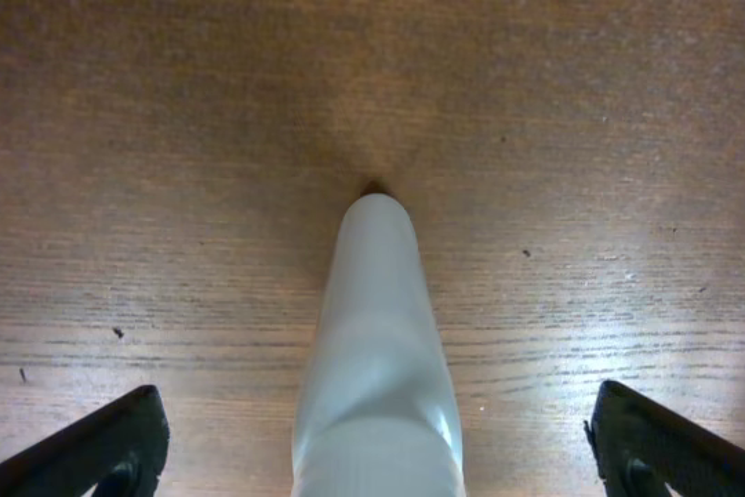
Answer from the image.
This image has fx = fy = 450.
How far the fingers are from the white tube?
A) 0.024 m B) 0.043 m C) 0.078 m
A)
